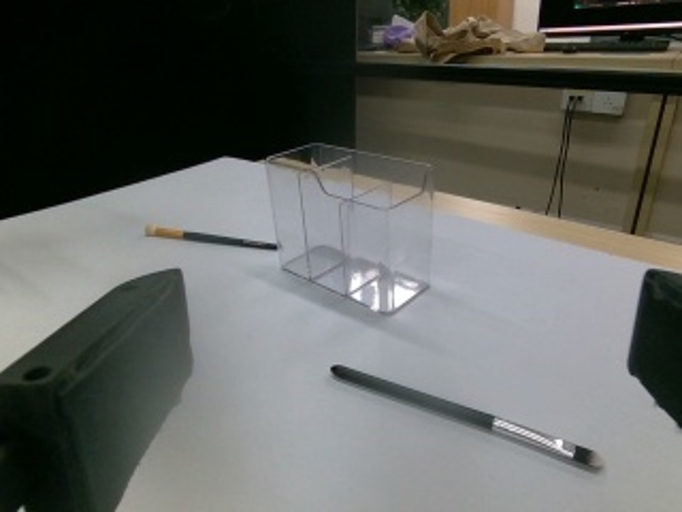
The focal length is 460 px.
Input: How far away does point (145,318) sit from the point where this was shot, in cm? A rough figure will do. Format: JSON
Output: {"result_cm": 8}
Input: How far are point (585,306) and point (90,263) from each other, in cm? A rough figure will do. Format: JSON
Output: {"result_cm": 44}
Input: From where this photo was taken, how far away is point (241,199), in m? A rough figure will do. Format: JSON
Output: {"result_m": 0.59}
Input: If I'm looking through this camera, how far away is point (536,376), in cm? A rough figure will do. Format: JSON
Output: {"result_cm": 27}
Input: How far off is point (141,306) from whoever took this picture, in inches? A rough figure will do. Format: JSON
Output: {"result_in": 3}
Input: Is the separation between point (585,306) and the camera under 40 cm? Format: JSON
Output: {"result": true}
